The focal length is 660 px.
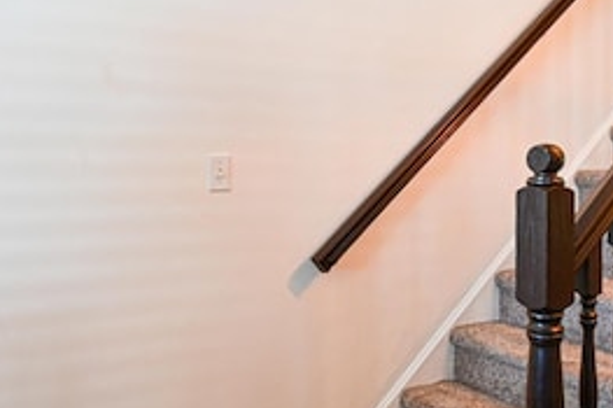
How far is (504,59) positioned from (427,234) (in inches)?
26.8

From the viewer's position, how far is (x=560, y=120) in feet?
8.41

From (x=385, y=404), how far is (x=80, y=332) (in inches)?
39.1

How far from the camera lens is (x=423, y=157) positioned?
7.05 ft

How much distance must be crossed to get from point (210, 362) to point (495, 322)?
42.3 inches

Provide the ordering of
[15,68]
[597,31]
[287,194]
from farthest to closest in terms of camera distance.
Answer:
[597,31] > [287,194] > [15,68]

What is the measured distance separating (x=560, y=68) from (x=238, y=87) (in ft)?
4.50

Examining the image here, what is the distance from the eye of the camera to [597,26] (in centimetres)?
264

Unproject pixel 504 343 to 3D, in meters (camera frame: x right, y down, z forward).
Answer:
(0.65, 0.45, 2.14)

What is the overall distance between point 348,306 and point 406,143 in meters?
0.57

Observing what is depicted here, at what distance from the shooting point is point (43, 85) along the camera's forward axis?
5.60 ft

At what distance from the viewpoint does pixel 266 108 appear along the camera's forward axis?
196 cm

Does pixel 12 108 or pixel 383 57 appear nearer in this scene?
pixel 12 108

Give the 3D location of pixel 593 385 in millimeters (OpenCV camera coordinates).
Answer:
(600, 376, 1362)

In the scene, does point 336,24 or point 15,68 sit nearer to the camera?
point 15,68

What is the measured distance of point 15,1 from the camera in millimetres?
1671

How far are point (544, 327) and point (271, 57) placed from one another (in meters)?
1.12

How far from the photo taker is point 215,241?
1922 millimetres

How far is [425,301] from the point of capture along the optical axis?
7.45 feet

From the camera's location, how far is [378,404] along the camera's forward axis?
2188 millimetres

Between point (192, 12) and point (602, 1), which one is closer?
point (192, 12)

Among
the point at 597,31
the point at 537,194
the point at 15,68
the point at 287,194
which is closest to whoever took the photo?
the point at 537,194

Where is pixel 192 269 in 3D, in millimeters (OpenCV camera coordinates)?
(-313, 178, 1897)
